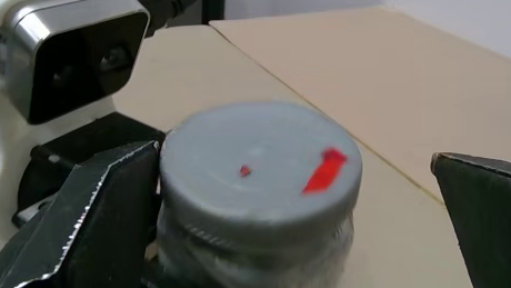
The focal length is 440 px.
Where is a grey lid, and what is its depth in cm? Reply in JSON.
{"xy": [256, 210], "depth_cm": 8.6}
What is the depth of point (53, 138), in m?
0.157
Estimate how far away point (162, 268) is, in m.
0.107
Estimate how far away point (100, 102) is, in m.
0.166
